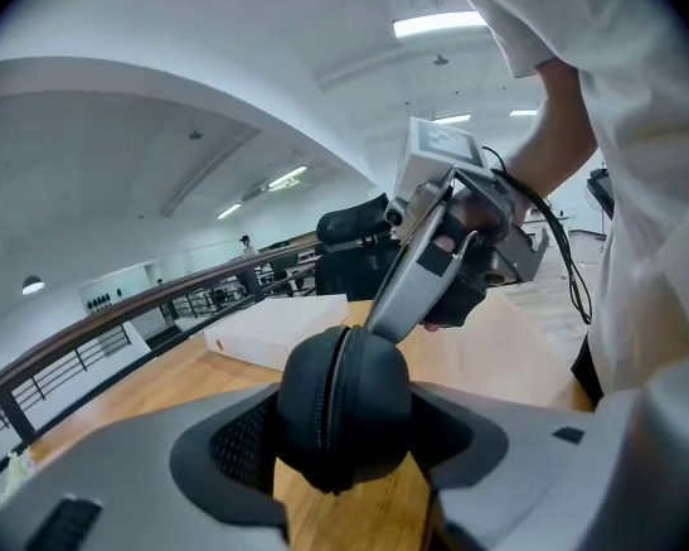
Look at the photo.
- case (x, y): column 347, row 383
